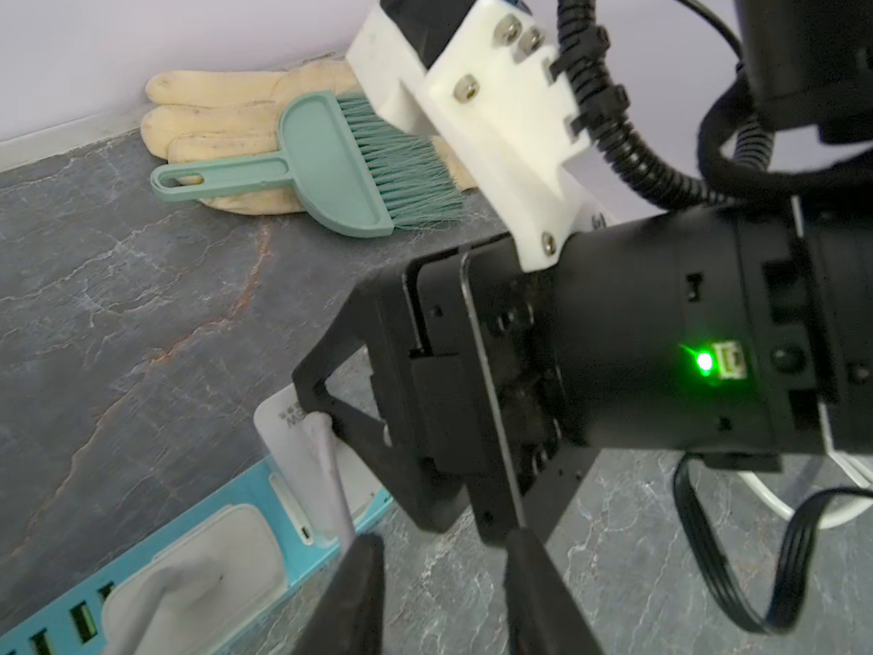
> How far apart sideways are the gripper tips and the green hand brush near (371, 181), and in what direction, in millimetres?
43 to the left
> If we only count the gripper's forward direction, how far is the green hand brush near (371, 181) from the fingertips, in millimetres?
270
